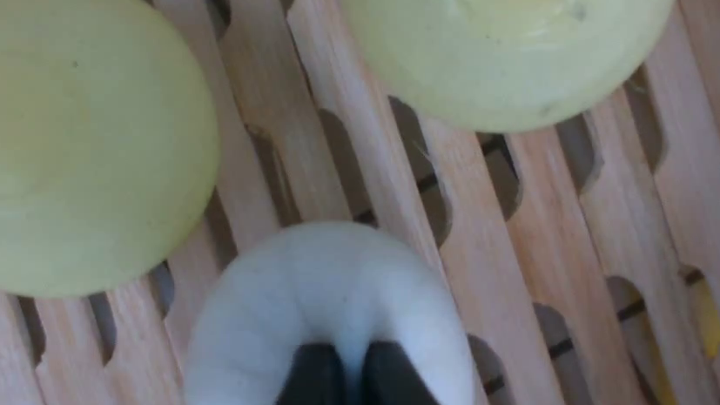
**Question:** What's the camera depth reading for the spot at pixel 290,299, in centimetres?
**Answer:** 12.0 cm

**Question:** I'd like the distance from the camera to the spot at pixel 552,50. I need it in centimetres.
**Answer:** 11.8 cm

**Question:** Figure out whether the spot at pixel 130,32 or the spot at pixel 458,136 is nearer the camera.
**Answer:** The spot at pixel 130,32

